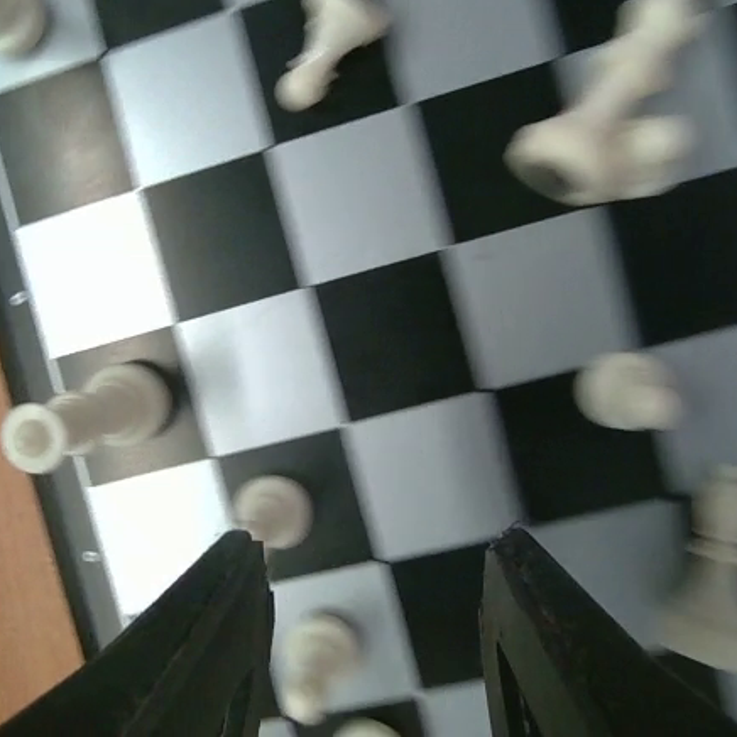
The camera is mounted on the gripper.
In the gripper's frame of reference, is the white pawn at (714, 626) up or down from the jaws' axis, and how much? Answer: Down: 3.2 centimeters.
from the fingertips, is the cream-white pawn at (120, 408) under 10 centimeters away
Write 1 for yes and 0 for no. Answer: 1
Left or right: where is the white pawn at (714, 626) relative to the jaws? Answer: Right.
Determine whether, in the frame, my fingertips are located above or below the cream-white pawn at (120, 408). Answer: Below.
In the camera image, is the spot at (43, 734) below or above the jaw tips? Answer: Below.
